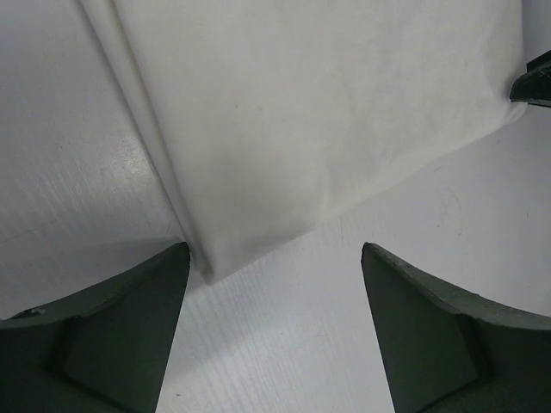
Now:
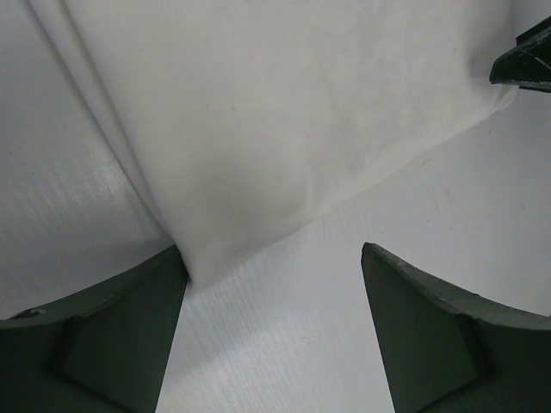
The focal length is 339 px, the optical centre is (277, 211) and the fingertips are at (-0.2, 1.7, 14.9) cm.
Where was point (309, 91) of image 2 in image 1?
[331, 96]
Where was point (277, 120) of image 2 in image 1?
[300, 123]
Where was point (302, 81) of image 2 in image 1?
[325, 86]
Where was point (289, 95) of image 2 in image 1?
[312, 99]
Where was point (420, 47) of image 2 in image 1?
[435, 60]
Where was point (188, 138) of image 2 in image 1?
[216, 135]
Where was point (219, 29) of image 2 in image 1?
[251, 33]
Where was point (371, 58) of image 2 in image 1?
[389, 68]
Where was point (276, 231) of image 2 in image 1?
[293, 229]
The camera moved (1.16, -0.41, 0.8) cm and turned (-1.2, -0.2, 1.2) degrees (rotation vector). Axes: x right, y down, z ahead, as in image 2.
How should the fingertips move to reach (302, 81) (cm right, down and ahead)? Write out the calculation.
In image 1: (325, 86)
Lens distortion: small
Without the rotation = (325, 86) rotated by (1.2, 0.2, -1.2) degrees = (324, 77)
Shift in x = 324 − 302 = 22 px
Pixels from centre = 324 − 277 = 47 px
Depth = (focal length × move right − pixels from centre × move ahead) ÷ shift = (339 × 1.16 − 47 × 0.8) ÷ 22 = (393.24 − 37.6) ÷ 22 = 355.64 ÷ 22 = 16.2 cm
Right of the camera = (x − centre x) × depth ÷ focal length = (302 − 277) × 16.2 ÷ 339 = 1.2 cm
Down from the camera = (y − centre y) × depth ÷ focal length = (81 − 211) × 16.2 ÷ 339 = -6.2 cm
Offset = (right, down, depth) − fingertips = (1.2, -6.2, 16.2) − (-0.2, 1.7, 14.9) = (1.4, -7.9, 1.3) cm
Is that point where the fingertips would close? no
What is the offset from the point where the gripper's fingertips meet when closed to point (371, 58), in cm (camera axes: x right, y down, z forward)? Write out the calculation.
In image 1: (389, 68)
Lens distortion: small
Without the rotation = (389, 68) rotated by (1.2, 0.2, -1.2) degrees = (388, 57)
Shift in x = 388 − 371 = 17 px
Pixels from centre = 388 − 277 = 111 px
Depth = (focal length × move right − pixels from centre × move ahead) ÷ shift = (339 × 1.16 − 111 × 0.8) ÷ 17 = (393.24 − 88.8) ÷ 17 = 304.44 ÷ 17 = 17.9 cm
Right of the camera = (x − centre x) × depth ÷ focal length = (371 − 277) × 17.9 ÷ 339 = 5.0 cm
Down from the camera = (y − centre y) × depth ÷ focal length = (58 − 211) × 17.9 ÷ 339 = -8.1 cm
Offset = (right, down, depth) − fingertips = (5.0, -8.1, 17.9) − (-0.2, 1.7, 14.9) = (5.2, -9.8, 3.0) cm
Is that point where the fingertips would close? no
